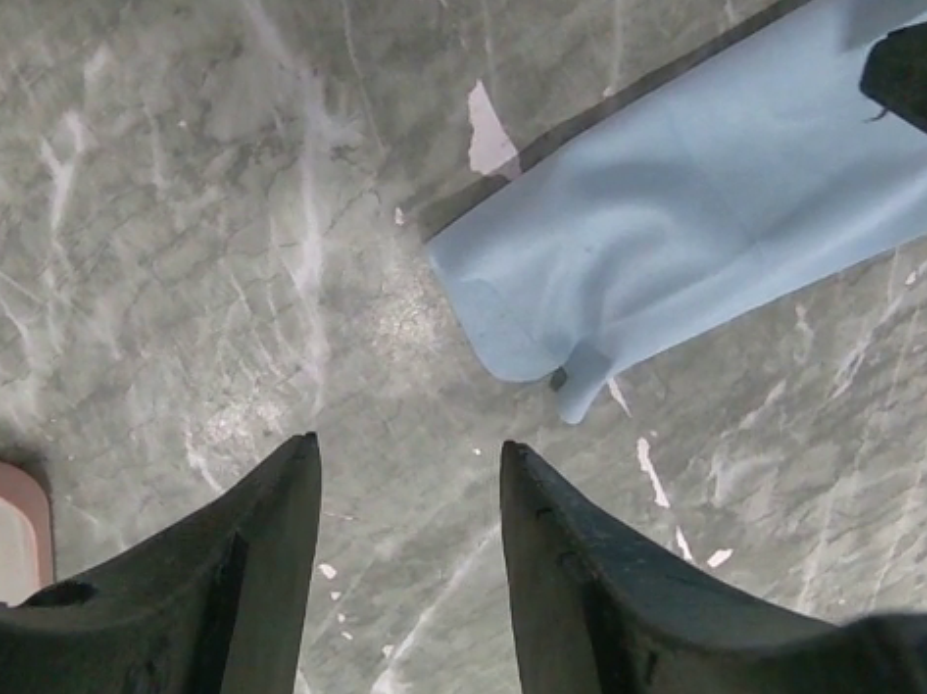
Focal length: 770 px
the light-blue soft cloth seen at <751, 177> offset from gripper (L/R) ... Right by 8 centimeters
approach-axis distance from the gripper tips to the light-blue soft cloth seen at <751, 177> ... 7 centimeters
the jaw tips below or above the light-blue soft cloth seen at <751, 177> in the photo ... Below
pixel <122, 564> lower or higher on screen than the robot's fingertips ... Lower
